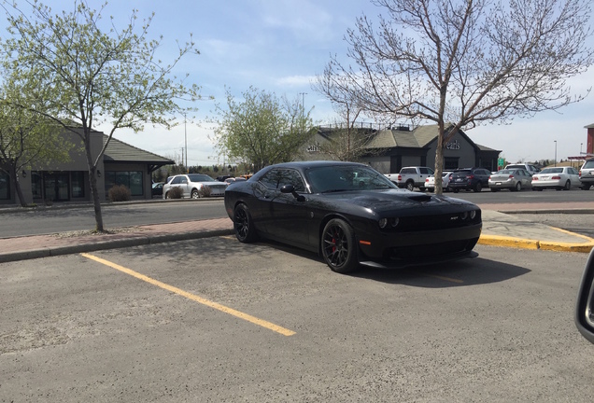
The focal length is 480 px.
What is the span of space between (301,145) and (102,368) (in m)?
28.3

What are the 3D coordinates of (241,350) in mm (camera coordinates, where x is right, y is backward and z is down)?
(-441, -3852, 1183)

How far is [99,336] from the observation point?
4.25 meters

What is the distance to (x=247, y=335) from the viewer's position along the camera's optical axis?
13.7ft

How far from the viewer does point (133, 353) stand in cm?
385

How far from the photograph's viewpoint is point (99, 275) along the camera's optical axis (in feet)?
21.4

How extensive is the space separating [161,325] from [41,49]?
713 centimetres

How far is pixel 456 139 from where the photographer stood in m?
51.9

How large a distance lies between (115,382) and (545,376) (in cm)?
295

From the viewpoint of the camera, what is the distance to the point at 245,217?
28.8 feet

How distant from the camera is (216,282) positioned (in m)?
6.07

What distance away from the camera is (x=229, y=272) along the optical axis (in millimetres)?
6562

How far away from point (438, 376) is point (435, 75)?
9.15m

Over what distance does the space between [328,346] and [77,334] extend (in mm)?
2245

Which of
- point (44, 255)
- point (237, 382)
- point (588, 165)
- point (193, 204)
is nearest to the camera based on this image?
point (237, 382)

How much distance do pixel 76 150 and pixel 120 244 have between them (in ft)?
82.4

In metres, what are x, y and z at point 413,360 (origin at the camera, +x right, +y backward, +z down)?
(0.86, -3.59, 1.18)

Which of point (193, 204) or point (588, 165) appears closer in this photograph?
point (193, 204)

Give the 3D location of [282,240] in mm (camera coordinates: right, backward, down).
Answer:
(-228, -7629, 610)

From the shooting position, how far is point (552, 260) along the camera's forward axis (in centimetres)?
708

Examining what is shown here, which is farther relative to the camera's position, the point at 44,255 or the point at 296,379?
the point at 44,255

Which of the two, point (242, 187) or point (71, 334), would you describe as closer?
point (71, 334)

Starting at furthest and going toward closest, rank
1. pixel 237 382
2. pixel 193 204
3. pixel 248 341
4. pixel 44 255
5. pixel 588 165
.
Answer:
pixel 588 165 > pixel 193 204 > pixel 44 255 > pixel 248 341 > pixel 237 382
